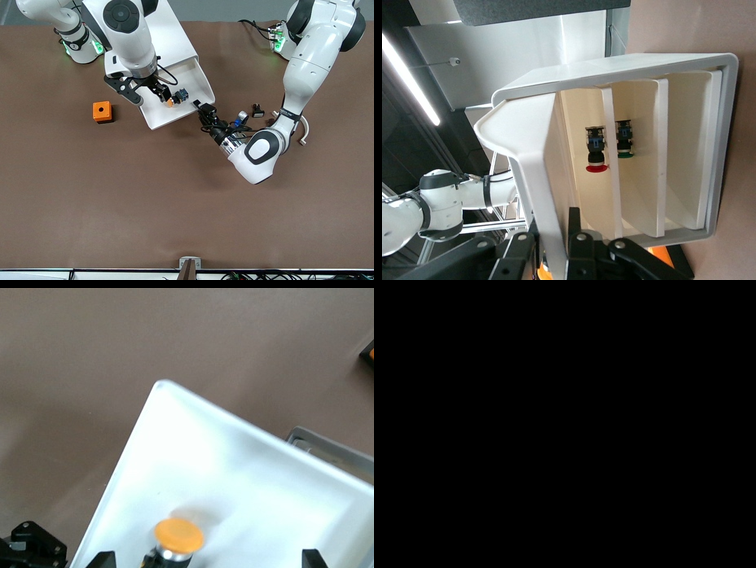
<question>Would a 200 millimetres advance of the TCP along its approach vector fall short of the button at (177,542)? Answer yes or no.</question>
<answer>no</answer>
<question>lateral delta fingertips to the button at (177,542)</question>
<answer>left by 28 millimetres</answer>
